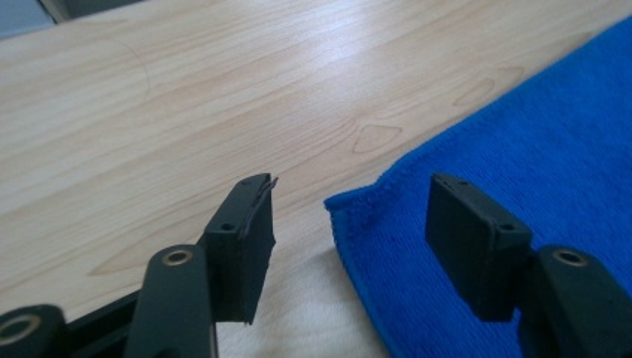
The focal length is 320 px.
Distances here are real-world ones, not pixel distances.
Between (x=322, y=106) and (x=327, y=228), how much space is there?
0.242 ft

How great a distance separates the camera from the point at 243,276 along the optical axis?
0.230ft

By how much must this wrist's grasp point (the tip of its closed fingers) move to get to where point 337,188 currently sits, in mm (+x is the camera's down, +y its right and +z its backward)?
(-3, 0, -40)

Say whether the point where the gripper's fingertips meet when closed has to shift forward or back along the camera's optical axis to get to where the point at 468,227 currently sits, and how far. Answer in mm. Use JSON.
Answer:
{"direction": "back", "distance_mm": 34}

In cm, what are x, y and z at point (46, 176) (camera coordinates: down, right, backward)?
(-0.1, -12.8, -15.2)

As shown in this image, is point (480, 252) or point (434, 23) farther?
point (434, 23)

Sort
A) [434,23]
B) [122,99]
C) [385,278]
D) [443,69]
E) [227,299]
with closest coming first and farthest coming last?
[227,299], [385,278], [122,99], [443,69], [434,23]

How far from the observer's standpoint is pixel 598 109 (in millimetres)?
180

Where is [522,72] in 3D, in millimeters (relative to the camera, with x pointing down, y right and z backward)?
(-67, 128, -200)

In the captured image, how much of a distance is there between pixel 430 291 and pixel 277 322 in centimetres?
5.7

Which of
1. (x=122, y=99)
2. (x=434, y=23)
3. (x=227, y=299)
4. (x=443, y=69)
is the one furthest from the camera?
(x=434, y=23)

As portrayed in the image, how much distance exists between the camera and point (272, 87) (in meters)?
0.187

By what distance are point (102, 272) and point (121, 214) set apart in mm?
26

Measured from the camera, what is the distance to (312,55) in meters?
0.203

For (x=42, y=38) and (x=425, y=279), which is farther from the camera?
(x=42, y=38)

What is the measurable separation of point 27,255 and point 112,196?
0.038 m

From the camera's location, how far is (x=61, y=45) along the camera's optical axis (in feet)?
0.664

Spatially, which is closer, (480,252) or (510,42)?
(480,252)

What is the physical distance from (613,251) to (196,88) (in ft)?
0.698

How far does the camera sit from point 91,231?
0.455ft

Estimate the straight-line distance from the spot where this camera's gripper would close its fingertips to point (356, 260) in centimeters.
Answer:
2.5

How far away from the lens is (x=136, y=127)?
6.67 inches

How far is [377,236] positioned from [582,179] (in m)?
0.111

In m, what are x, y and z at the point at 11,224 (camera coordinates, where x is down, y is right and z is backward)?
(0.020, -0.132, -0.139)

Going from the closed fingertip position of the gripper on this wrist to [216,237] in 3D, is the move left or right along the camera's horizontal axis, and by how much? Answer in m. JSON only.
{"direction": "left", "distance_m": 0.031}

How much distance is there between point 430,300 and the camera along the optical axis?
4.22 inches

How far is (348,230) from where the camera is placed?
0.125 m
